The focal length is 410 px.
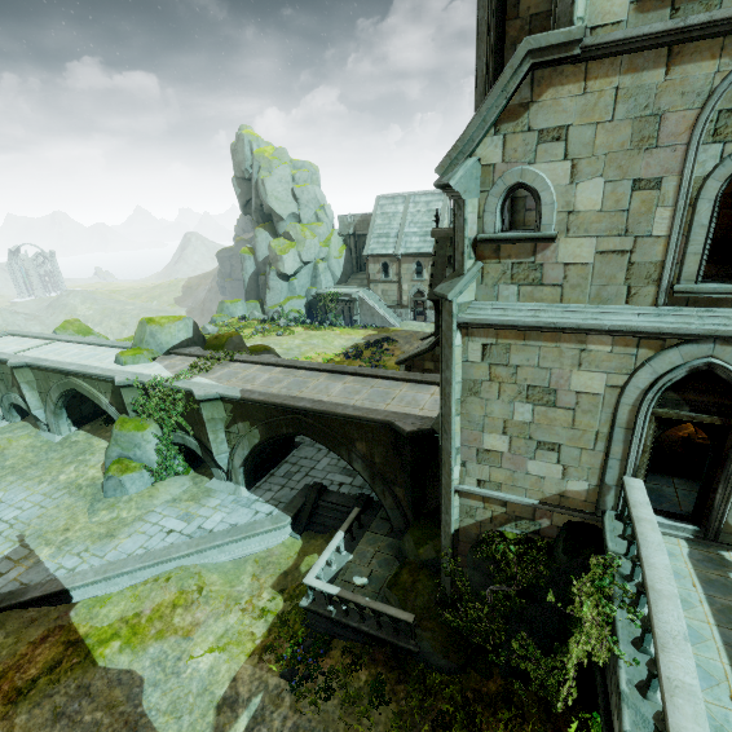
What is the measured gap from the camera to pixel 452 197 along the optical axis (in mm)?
8561

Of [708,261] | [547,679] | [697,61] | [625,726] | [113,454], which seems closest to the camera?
[625,726]

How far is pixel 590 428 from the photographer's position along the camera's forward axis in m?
8.75

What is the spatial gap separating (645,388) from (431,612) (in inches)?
344

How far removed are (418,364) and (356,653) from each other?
13.3 metres

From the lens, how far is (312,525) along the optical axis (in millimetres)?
17533

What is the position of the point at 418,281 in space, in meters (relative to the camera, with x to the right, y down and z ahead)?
(5.77, -9.23, 45.74)

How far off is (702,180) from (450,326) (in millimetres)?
4859

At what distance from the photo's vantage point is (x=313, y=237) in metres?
49.7

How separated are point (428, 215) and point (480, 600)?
135 feet

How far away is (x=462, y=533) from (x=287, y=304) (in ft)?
138

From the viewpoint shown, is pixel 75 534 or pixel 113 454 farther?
pixel 113 454

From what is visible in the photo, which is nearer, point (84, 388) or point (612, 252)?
point (612, 252)

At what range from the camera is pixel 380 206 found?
47966 millimetres

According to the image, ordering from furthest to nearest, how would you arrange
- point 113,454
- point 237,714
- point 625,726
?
point 113,454
point 237,714
point 625,726

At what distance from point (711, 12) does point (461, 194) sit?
162 inches

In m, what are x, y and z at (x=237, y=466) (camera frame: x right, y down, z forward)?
(-5.76, 4.51, 18.47)

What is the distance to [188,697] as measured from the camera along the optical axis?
39.2 feet

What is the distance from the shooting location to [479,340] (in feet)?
30.0

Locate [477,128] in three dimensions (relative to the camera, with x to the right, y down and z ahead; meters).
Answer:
(2.05, -4.32, 7.70)

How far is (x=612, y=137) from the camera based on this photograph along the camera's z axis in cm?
712

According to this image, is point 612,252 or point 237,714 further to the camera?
point 237,714

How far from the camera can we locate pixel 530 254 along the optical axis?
829 cm
